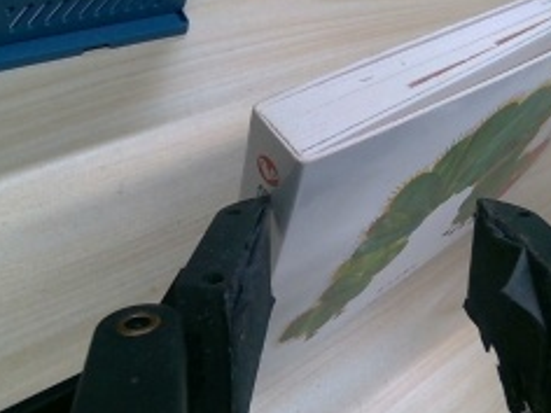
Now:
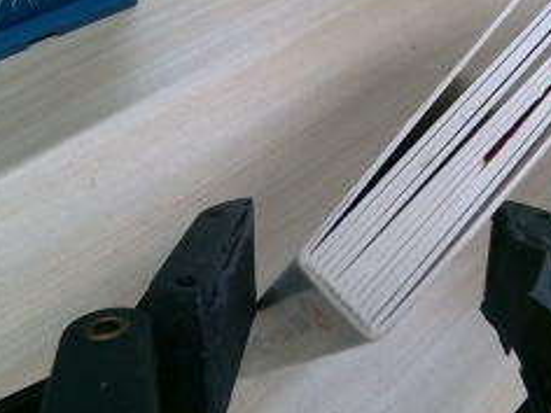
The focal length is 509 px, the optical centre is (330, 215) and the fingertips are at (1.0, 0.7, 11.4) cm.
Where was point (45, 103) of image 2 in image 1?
[89, 107]
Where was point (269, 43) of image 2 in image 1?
[299, 89]
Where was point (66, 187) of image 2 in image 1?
[97, 188]
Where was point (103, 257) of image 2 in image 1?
[121, 260]
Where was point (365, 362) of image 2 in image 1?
[347, 399]
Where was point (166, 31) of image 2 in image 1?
[209, 62]
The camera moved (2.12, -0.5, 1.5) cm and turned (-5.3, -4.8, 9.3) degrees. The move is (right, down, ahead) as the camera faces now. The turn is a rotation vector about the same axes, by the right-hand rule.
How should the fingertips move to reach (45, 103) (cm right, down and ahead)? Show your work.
In image 1: (89, 107)
Lens distortion: small
Without the rotation = (89, 107) rotated by (5.3, 4.8, -9.3) degrees = (117, 99)
Parallax in x = 117 - 45 = 72 px
Pixels from centre = 117 - 330 = -213 px
Depth = (focal length · move right - pixels from centre · move ahead) / parallax = (509 · 2.12 - (-213) · 1.5) / 72 = (1079.08 - (-319.5)) / 72 = 1398.58 / 72 = 19.4 cm
Right of the camera = (x - centre x) · depth / focal length = (45 - 330) · 19.4 / 509 = -10.9 cm
Down from the camera = (y - centre y) · depth / focal length = (103 - 215) · 19.4 / 509 = -4.3 cm
Offset = (right, down, depth) - fingertips = (-10.9, -4.3, 19.4) - (1.0, 0.7, 11.4) = (-11.9, -5.0, 8.0) cm
Between the fingers? no
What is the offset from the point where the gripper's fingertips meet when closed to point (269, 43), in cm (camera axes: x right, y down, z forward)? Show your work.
In image 1: (299, 89)
Lens distortion: small
Without the rotation = (299, 89) rotated by (5.3, 4.8, -9.3) degrees = (317, 42)
Parallax in x = 317 - 269 = 48 px
Pixels from centre = 317 - 330 = -13 px
Depth = (focal length · move right - pixels from centre · move ahead) / parallax = (509 · 2.12 - (-13) · 1.5) / 48 = (1079.08 - (-19.5)) / 48 = 1098.58 / 48 = 22.9 cm
Right of the camera = (x - centre x) · depth / focal length = (269 - 330) · 22.9 / 509 = -2.7 cm
Down from the camera = (y - centre y) · depth / focal length = (43 - 215) · 22.9 / 509 = -7.7 cm
Offset = (right, down, depth) - fingertips = (-2.7, -7.7, 22.9) - (1.0, 0.7, 11.4) = (-3.7, -8.4, 11.5) cm
Between the fingers? no
